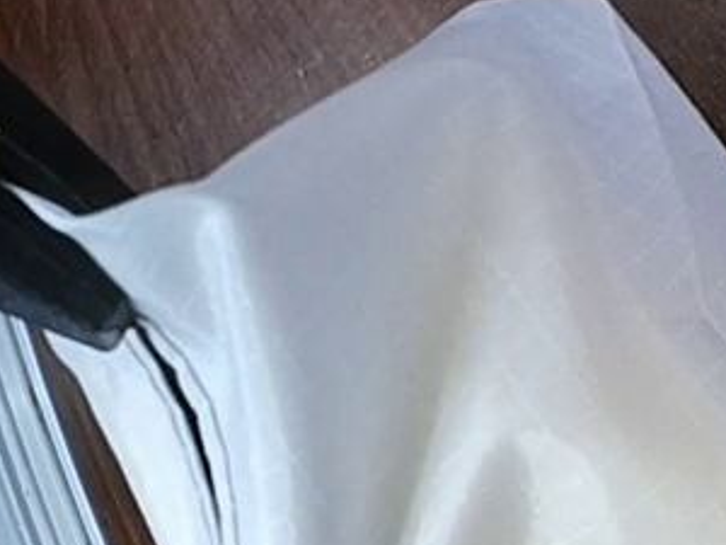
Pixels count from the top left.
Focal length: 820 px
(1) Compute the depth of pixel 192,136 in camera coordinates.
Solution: Around 9.7 in
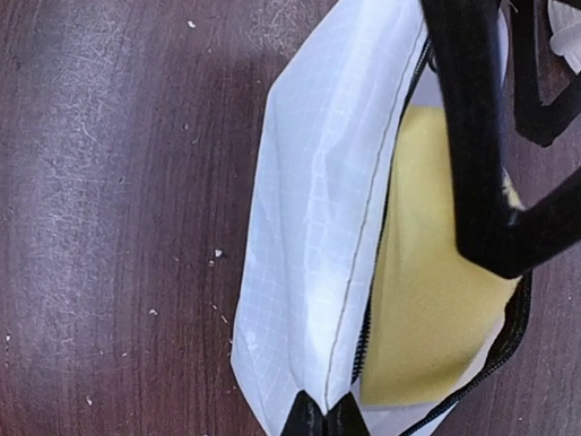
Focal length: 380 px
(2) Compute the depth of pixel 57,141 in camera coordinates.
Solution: Around 6.7 in
